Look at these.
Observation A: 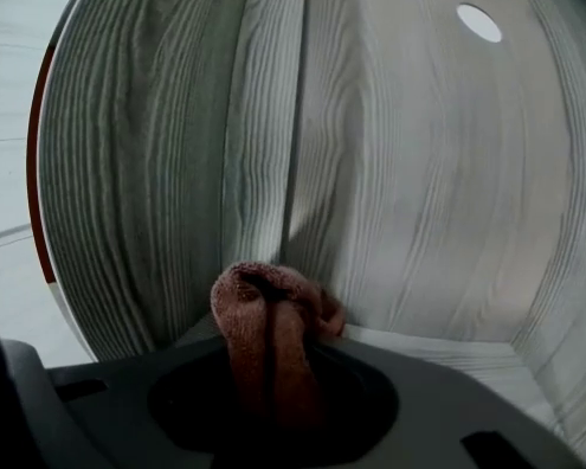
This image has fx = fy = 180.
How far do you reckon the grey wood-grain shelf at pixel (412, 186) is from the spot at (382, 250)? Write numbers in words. five centimetres
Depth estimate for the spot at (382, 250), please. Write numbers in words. fourteen centimetres
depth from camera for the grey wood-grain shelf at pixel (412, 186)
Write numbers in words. twelve centimetres
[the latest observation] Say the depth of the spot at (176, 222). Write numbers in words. ten centimetres
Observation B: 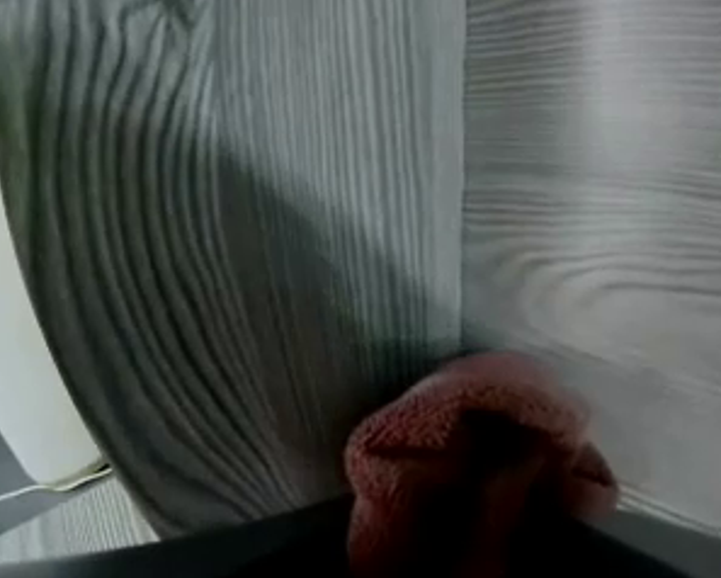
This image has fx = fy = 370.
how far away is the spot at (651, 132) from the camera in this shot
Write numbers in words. eight centimetres
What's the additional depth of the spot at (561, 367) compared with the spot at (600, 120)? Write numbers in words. three centimetres
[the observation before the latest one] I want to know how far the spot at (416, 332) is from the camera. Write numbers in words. fourteen centimetres
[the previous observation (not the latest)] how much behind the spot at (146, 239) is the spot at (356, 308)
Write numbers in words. seven centimetres
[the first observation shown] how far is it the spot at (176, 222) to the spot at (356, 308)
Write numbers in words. sixteen centimetres
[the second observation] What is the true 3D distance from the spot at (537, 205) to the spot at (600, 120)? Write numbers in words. four centimetres
